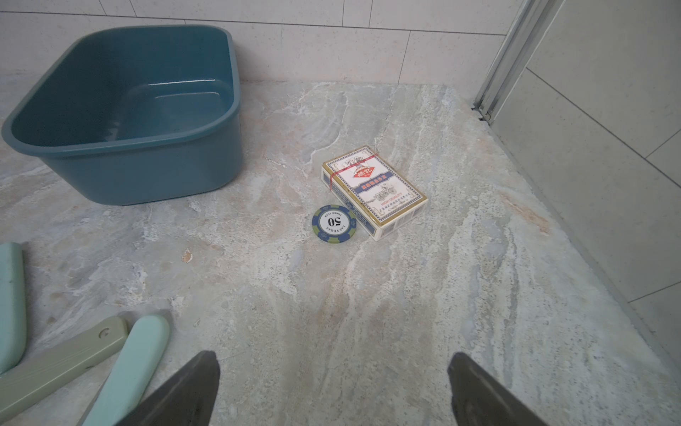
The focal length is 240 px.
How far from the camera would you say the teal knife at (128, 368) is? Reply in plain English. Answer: The teal knife at (128, 368) appears at a camera distance of 14.3 cm.
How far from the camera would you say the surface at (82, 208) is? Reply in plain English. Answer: The surface at (82, 208) appears at a camera distance of 21.3 cm.
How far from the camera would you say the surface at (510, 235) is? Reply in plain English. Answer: The surface at (510, 235) appears at a camera distance of 22.1 cm.
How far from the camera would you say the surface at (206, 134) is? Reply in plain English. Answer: The surface at (206, 134) appears at a camera distance of 17.9 cm.
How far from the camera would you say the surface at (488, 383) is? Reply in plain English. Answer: The surface at (488, 383) appears at a camera distance of 7.3 cm.
